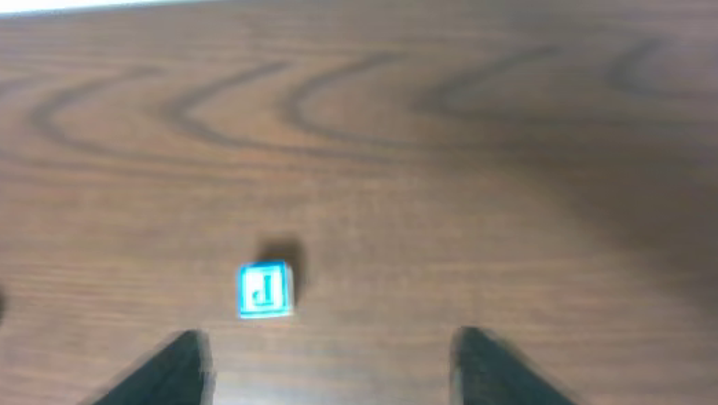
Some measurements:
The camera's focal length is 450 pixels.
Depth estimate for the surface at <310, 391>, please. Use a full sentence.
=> The z-distance from the camera to the surface at <310, 391> is 28.9 cm.
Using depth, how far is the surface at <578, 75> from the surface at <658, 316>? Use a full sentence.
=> The distance from the surface at <578, 75> to the surface at <658, 316> is 17.4 cm.
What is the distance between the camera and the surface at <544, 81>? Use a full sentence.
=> The camera sees the surface at <544, 81> at a depth of 34.0 cm.
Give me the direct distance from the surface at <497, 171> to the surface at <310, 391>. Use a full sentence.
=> The distance from the surface at <497, 171> to the surface at <310, 391> is 19.7 cm.
